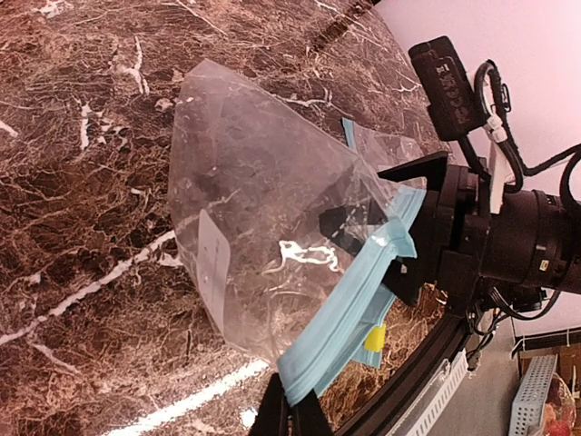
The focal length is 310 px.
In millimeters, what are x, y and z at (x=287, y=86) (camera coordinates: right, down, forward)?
(5, -151, 335)

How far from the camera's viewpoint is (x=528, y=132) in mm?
526

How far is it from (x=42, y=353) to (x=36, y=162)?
0.414 ft

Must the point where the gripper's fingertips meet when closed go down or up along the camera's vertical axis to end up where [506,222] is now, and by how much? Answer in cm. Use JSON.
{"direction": "up", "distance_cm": 5.2}

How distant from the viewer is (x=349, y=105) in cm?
40.1

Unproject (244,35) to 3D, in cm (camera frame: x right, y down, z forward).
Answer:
(-4.4, -21.4, 32.0)

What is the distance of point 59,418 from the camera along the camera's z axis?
131 mm

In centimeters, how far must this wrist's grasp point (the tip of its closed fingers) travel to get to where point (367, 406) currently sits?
24.5

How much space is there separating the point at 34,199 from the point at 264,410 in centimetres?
19.4

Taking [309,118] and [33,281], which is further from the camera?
[309,118]

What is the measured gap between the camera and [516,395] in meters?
0.57

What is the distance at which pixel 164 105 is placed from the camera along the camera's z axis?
9.35 inches

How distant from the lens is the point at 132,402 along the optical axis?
0.535ft

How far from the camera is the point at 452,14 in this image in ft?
1.88

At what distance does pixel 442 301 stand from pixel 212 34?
46.7 centimetres

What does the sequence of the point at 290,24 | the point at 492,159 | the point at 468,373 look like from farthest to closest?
1. the point at 468,373
2. the point at 290,24
3. the point at 492,159

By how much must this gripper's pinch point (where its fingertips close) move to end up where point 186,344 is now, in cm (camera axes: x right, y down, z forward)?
(-6.9, 3.3, 10.5)

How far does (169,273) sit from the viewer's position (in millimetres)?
206

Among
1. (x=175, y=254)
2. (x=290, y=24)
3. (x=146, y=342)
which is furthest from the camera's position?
(x=290, y=24)

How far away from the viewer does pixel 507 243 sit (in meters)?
0.14

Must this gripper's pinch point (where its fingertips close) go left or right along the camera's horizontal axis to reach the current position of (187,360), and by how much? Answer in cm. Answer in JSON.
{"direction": "left", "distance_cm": 6.8}

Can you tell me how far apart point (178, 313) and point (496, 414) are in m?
0.70

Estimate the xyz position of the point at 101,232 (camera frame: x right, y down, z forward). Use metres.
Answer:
(-0.121, 0.009, 0.184)

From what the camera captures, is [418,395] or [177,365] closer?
[177,365]

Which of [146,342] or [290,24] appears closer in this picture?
[146,342]

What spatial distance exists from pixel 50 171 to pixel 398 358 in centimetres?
38.5

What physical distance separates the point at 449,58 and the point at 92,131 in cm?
23.4
